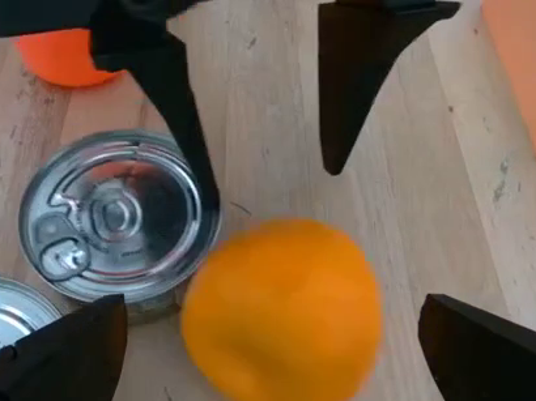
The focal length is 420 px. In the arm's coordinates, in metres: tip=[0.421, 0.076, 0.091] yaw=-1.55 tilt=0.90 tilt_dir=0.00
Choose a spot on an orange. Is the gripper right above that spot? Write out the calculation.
Orange: pixel (283, 320)
Going straight down, the gripper lands at: (262, 342)
Error right in the picture: about 0.006 m
Error up in the picture: about 0.006 m
Picture right, in the arm's axes = (cos(yaw), sin(yaw)) = (cos(-1.55), sin(-1.55)) = (0.021, -1.000)
Picture up, in the arm's axes = (-sin(yaw), cos(yaw)) = (1.000, 0.021)
Move = error right * picture right + error up * picture up = 0.006 * (0.021, -1.000) + 0.006 * (1.000, 0.021) = (0.006, -0.006) m
New position = tip + move = (0.421, 0.076) + (0.006, -0.006) = (0.427, 0.070) m
Length of the move = sqrt(0.006^2 + (-0.006)^2) = 0.008 m
Lined up (within 0.02 m)? 0.008 < 0.02, so yes
